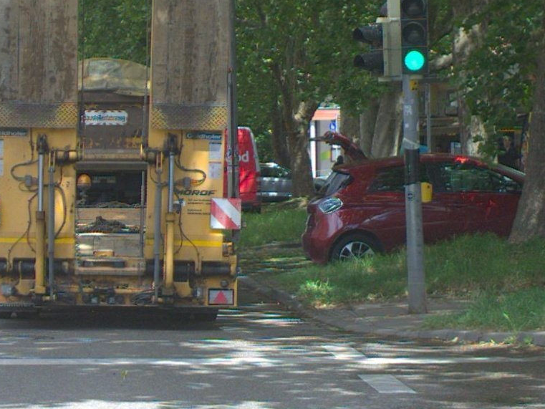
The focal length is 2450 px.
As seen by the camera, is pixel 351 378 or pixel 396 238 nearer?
pixel 351 378

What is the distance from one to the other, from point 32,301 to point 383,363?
182 inches

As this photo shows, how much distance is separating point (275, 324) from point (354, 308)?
1.77 meters

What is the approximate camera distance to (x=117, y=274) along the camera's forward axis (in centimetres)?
2284

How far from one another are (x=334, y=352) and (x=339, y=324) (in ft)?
14.5

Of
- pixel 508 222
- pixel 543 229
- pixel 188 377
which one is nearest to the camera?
pixel 188 377

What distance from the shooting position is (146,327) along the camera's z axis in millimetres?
24041

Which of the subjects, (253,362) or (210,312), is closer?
(253,362)

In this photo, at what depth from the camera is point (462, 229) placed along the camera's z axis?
3096 cm

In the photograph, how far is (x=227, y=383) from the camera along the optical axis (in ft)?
57.5

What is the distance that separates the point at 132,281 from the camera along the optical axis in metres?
22.9

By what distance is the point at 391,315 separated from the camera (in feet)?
82.9

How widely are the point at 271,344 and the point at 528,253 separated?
6.87 metres

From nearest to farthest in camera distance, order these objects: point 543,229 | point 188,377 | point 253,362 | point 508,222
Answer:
1. point 188,377
2. point 253,362
3. point 543,229
4. point 508,222

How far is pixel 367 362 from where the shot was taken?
19348mm

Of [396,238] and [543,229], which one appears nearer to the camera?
[543,229]

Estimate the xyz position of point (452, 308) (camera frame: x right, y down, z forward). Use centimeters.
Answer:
(184, 106, 2536)

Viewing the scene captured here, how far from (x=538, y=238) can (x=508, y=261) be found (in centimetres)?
123

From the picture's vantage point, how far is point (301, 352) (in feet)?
66.7

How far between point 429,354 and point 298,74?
5442 cm

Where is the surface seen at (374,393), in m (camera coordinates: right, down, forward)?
(0.69, 1.27, 16.70)

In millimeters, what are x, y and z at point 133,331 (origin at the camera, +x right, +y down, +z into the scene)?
(-1313, 1191, 23223)

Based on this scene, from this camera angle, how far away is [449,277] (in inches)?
1069
